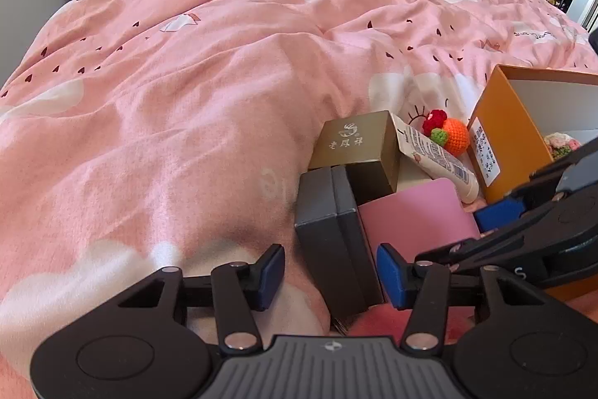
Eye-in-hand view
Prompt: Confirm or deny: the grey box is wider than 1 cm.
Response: yes

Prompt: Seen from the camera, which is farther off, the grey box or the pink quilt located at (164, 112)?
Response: the pink quilt

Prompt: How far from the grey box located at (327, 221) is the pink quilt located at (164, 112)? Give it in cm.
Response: 13.8 cm

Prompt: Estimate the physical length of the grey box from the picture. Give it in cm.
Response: 9.9 cm

